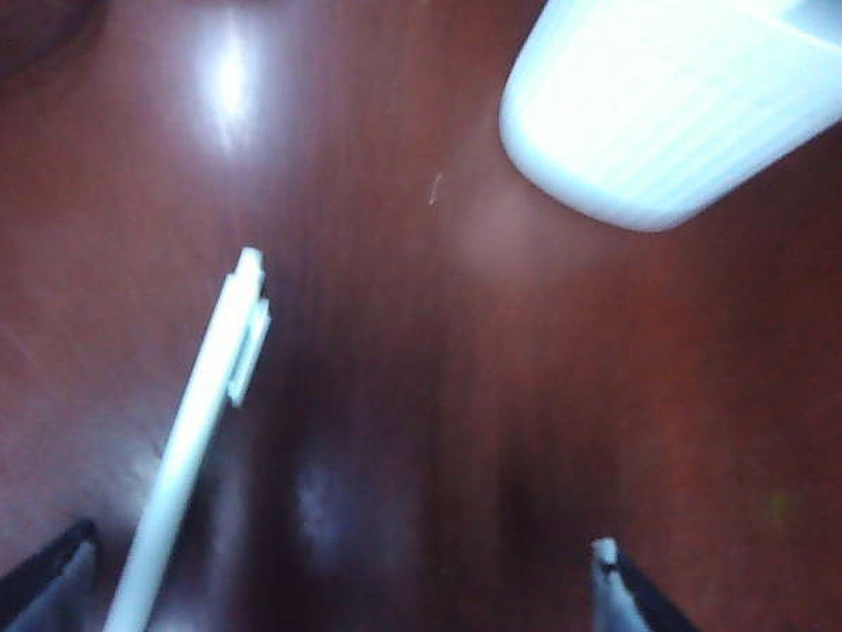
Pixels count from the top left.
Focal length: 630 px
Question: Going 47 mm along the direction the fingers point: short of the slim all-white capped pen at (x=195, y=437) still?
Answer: yes

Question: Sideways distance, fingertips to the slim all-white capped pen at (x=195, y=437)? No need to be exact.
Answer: left by 5 cm

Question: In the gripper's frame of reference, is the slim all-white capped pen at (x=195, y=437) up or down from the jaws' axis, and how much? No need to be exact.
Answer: down by 4 cm

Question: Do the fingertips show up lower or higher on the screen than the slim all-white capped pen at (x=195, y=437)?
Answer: lower

